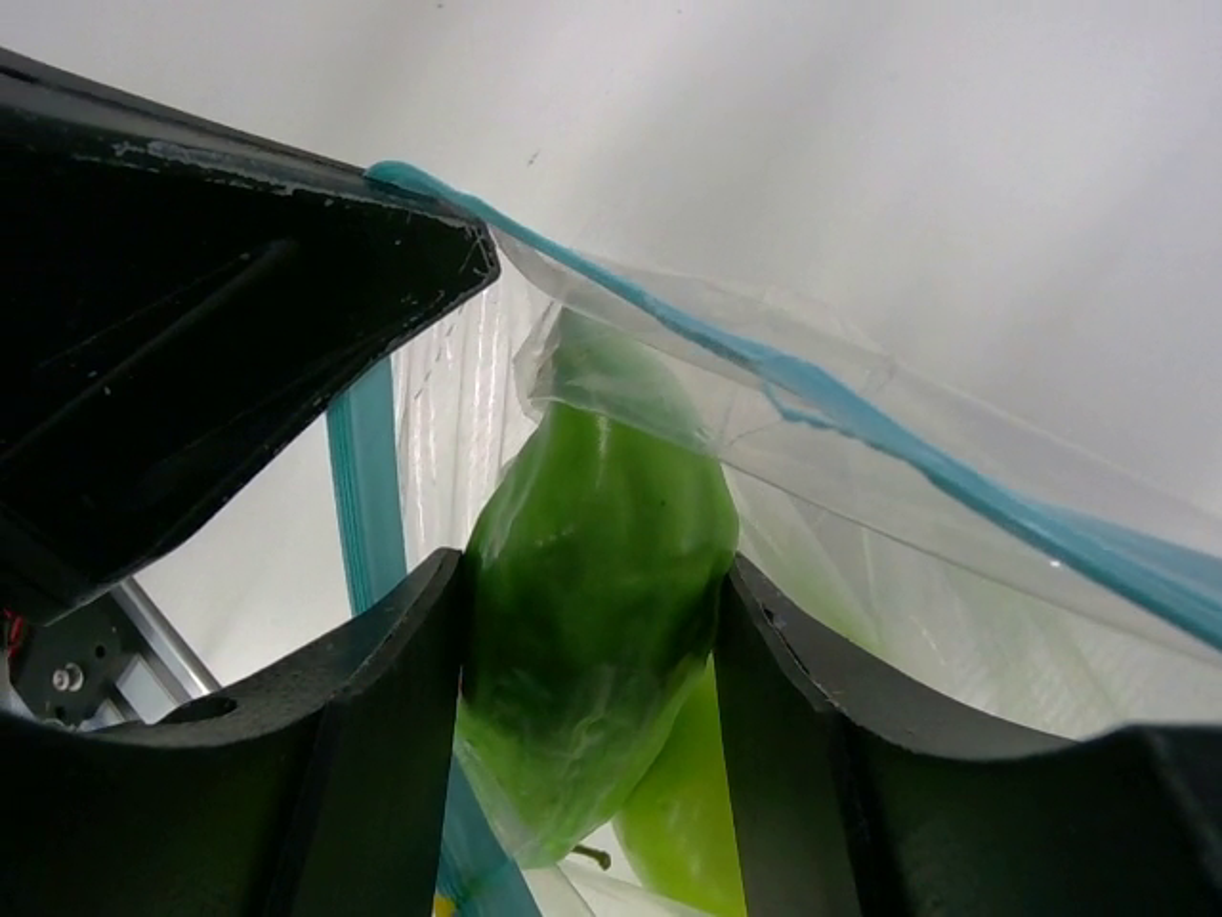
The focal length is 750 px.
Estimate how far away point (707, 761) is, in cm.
14.3
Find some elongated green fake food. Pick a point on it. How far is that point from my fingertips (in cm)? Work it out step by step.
Where the fingertips would meet: at (592, 566), depth ≈ 14.9 cm
Elongated green fake food: at (600, 553), depth ≈ 11.7 cm
Ahead = object depth - fingertip depth = 11.7 - 14.9 = -3.2 cm
Right of the fingertips ≈ 0.2 cm
Down from the fingertips ≈ -0.6 cm
Distance = sqrt(ahead^2 + right^2 + down^2) = sqrt((-3.2)^2 + 0.2^2 + (-0.6)^2) = 3.3 cm
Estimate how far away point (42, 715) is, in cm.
36.2
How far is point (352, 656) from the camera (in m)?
0.092
